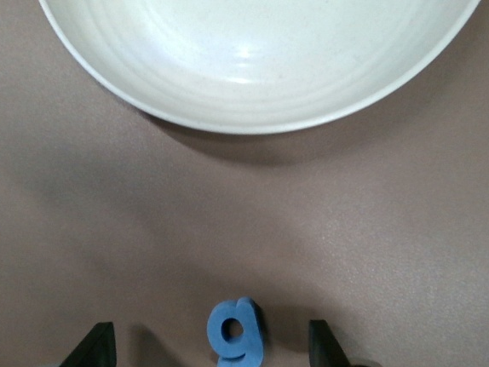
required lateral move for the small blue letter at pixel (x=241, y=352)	right
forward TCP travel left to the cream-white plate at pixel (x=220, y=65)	5 millimetres
